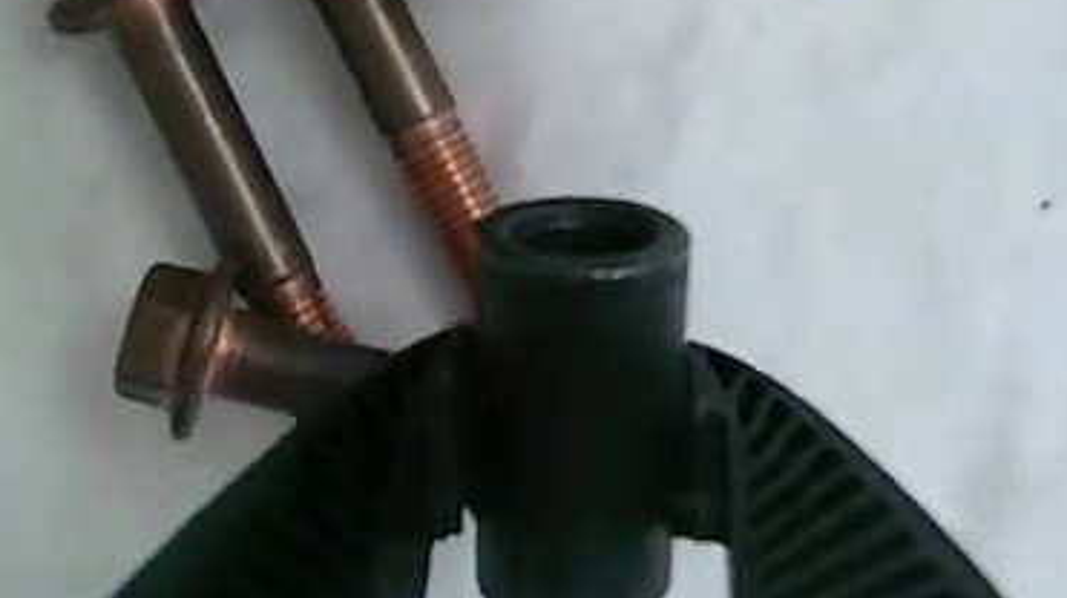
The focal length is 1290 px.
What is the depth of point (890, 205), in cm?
16.4
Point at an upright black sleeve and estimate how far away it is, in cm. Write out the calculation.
Pixel: (582, 409)
Edges: (481, 414), (691, 414)
Apparent size = 691 − 481 = 210 px
Physical size ≈ 1.9 cm
Distance from the camera = focal length × physical size / apparent size = 1290 × 1.9 / 210 = 11.7 cm
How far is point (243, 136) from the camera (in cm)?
15.0
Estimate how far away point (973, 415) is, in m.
0.164
